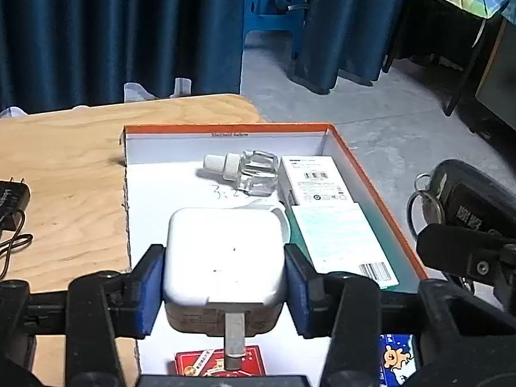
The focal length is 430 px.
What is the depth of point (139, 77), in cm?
128.9
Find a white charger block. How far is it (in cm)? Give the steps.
Location: (224, 258)
Endpoints: (164, 271), (283, 271)
Size in pixels = 283 - 164 = 119 px
Actual size ~ 3.8 cm
Distance from the camera = focal length * actual size / size in pixels = 430 * 3.8 / 119 = 13.7 cm
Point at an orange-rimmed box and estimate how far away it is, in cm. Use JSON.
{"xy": [166, 179], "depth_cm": 45.1}
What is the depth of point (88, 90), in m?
1.172
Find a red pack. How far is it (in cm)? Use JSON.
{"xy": [189, 362], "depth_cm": 27.5}
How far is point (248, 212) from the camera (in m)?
0.156
